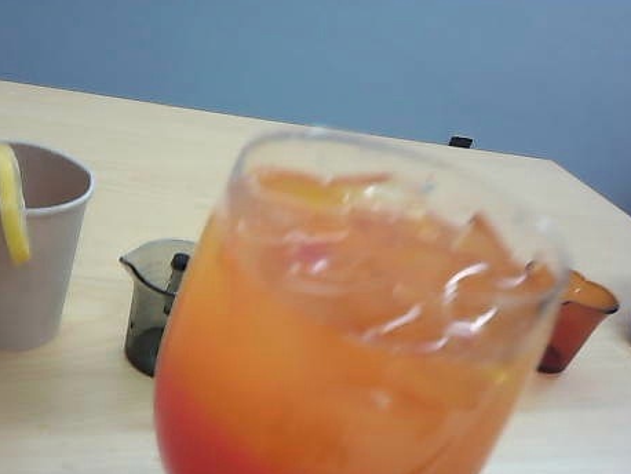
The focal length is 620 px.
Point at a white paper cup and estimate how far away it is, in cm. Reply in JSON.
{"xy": [4, 301], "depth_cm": 31.5}
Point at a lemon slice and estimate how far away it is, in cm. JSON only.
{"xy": [8, 201], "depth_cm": 25.2}
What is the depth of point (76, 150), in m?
0.559
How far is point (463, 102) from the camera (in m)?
2.180
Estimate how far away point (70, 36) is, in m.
1.662
